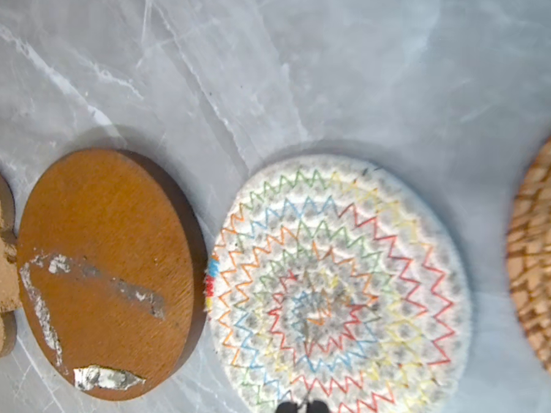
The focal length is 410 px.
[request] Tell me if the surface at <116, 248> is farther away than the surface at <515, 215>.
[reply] yep
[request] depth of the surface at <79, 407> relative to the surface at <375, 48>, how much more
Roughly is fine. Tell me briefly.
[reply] 9 centimeters, approximately.
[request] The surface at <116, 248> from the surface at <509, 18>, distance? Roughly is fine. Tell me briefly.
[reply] ~18 centimeters
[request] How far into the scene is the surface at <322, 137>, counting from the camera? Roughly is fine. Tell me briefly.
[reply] Estimated at 15 centimeters.
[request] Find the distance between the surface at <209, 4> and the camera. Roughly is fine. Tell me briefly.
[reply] 17 centimeters, roughly.
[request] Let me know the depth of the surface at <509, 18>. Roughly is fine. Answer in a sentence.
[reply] That's 12 centimeters.
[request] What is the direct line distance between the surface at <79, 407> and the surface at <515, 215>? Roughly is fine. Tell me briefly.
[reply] Estimated: 23 centimeters.
